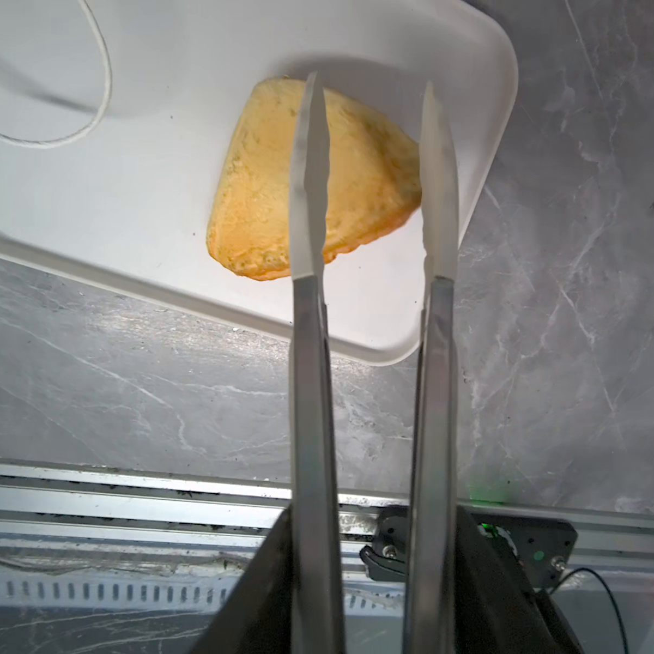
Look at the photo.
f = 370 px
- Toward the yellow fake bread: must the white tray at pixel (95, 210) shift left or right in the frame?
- Right
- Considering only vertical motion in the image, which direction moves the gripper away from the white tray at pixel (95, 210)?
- Down
